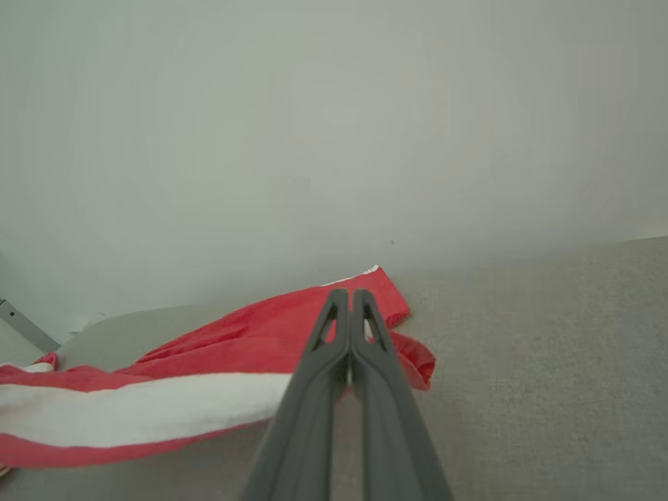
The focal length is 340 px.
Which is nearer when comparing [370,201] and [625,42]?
[625,42]

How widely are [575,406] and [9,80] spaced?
1.059 metres

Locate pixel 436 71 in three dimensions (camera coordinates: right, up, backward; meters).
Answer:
(0.143, 0.250, -0.488)

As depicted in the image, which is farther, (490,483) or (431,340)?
(431,340)

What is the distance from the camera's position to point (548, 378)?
226mm

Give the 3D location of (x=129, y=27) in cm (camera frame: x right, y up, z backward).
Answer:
(-33.3, 36.3, -59.5)

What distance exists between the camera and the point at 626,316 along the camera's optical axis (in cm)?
24.4

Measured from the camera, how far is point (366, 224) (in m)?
0.656

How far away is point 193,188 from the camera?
737 millimetres

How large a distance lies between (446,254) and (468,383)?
1.369 feet

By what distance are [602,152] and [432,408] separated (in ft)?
1.522

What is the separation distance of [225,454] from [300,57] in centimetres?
52.8

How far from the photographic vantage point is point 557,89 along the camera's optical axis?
45.1cm

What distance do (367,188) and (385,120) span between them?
11.9cm

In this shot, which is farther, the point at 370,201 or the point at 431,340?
the point at 370,201

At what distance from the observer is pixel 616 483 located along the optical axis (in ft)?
0.535

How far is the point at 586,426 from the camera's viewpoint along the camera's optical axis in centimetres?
19.1

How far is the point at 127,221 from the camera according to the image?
2.810 feet

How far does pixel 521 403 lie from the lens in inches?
8.62

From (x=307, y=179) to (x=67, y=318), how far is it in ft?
3.382

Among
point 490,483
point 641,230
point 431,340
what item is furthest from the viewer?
point 641,230

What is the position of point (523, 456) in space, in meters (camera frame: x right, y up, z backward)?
(0.116, -0.126, -0.192)

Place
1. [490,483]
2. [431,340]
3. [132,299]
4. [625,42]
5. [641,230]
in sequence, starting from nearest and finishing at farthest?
1. [490,483]
2. [431,340]
3. [625,42]
4. [641,230]
5. [132,299]
